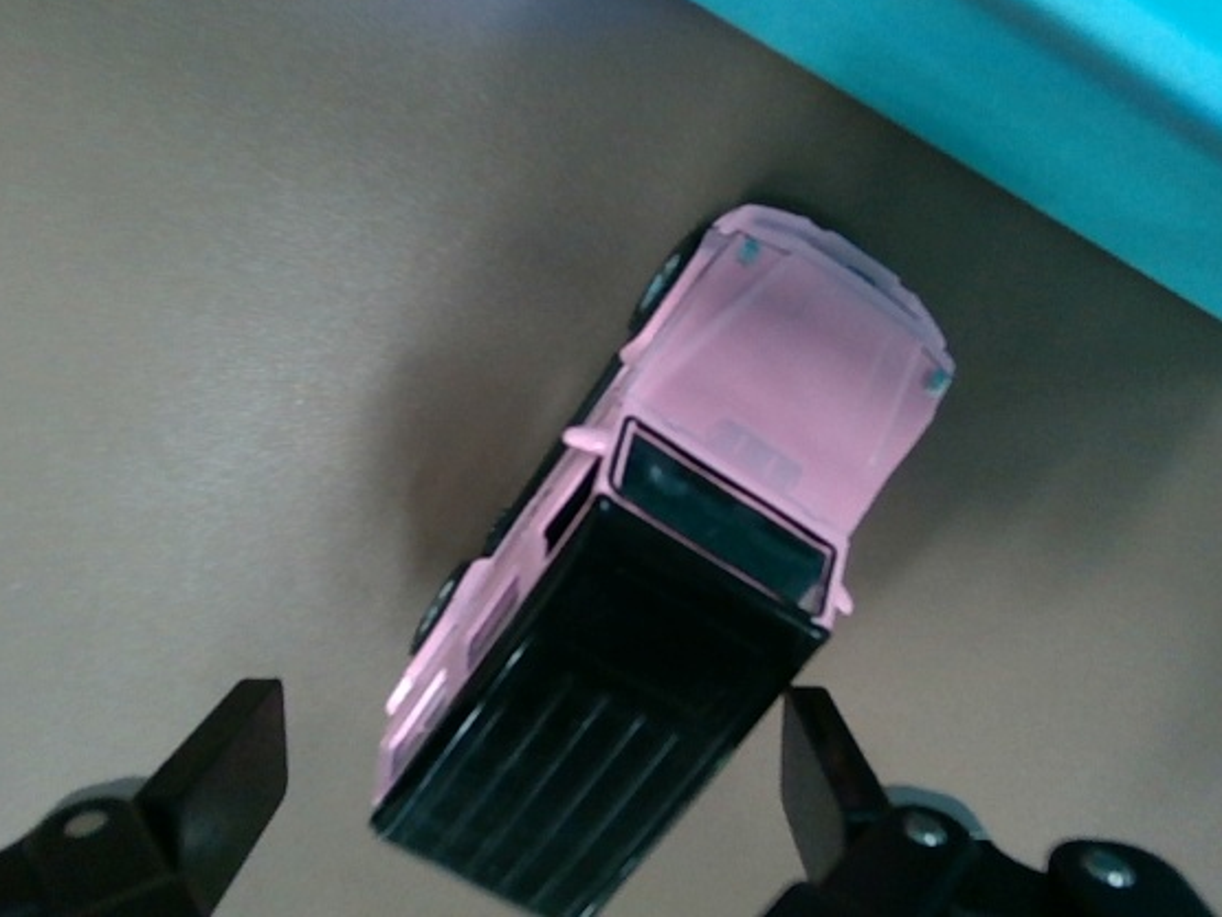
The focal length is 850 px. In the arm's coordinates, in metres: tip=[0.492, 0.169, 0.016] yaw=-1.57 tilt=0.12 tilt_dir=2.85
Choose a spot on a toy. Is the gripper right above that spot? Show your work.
Toy: at (658, 586)
Going straight down, the gripper lands at: (540, 702)
Gap right in the image: about 0.021 m
Gap up in the image: about 0.040 m
Image right, in the arm's axes = (cos(yaw), sin(yaw)) = (cos(-1.57), sin(-1.57)) = (0.001, -1.000)
Image up, in the arm's axes = (-sin(yaw), cos(yaw)) = (1.000, 0.001)
Move = gap right * image right + gap up * image up = 0.021 * (0.001, -1.000) + 0.040 * (1.000, 0.001) = (0.040, -0.021) m
Target = tip + move = (0.492, 0.169) + (0.040, -0.021) = (0.532, 0.148) m
Length of the move = sqrt(0.040^2 + (-0.021)^2) = 0.045 m
Lined up (within 0.02 m)? 0.045 >= 0.02, so no
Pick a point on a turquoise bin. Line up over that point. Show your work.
Turquoise bin: at (1078, 25)
Going straight down, the gripper lands at: (540, 702)
Gap right in the image: about 0.055 m
Gap up in the image: about 0.110 m
Image right, in the arm's axes = (cos(yaw), sin(yaw)) = (cos(-1.57), sin(-1.57)) = (0.001, -1.000)
Image up, in the arm's axes = (-sin(yaw), cos(yaw)) = (1.000, 0.001)
Move = gap right * image right + gap up * image up = 0.055 * (0.001, -1.000) + 0.110 * (1.000, 0.001) = (0.110, -0.055) m
Target = tip + move = (0.492, 0.169) + (0.110, -0.055) = (0.602, 0.114) m
Length of the move = sqrt(0.110^2 + (-0.055)^2) = 0.123 m
Already lined up (within 0.02 m)? 0.123 >= 0.02, so no
